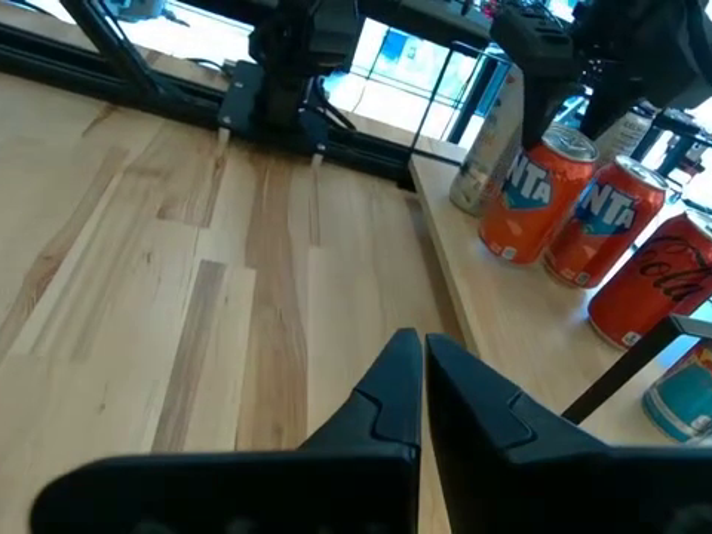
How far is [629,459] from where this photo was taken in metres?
0.03

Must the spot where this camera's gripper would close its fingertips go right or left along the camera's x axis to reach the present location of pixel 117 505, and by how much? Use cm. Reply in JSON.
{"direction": "left", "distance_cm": 3.5}

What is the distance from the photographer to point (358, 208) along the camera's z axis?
1.765 feet

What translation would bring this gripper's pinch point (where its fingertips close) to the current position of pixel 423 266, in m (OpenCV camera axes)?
(0.053, -0.020, 0.385)

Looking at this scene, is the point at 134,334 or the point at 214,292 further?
the point at 214,292

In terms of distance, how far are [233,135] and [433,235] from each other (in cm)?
26.6

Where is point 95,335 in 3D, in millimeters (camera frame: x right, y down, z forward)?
(-164, 44, 313)

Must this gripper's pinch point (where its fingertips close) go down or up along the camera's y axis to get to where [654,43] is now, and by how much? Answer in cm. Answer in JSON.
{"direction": "up", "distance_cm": 16.6}

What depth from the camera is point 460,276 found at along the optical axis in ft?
1.38

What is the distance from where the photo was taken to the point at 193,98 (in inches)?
21.63

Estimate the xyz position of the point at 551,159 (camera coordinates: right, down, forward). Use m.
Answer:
(0.161, -0.089, 0.387)

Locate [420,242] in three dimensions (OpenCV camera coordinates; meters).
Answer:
(0.072, -0.027, 0.526)

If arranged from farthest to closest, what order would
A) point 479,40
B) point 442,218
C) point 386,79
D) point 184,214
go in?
point 386,79, point 479,40, point 442,218, point 184,214

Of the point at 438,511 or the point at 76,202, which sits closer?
the point at 438,511

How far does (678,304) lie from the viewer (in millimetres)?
364

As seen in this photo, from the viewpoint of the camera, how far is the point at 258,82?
639 millimetres

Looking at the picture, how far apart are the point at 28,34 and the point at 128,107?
13.5 centimetres

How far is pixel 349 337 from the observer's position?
382 millimetres

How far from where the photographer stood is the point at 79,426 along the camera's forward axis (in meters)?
0.27

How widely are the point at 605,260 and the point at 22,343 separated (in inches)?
18.08

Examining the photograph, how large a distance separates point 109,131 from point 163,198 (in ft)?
0.38

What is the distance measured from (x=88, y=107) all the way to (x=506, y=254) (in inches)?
17.70

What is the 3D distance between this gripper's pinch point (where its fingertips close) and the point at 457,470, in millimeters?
36

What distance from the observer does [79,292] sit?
0.33 meters

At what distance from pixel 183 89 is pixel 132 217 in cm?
24.5

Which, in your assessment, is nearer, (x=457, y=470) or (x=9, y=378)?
(x=457, y=470)

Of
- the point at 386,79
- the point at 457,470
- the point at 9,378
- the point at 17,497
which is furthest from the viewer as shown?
the point at 386,79
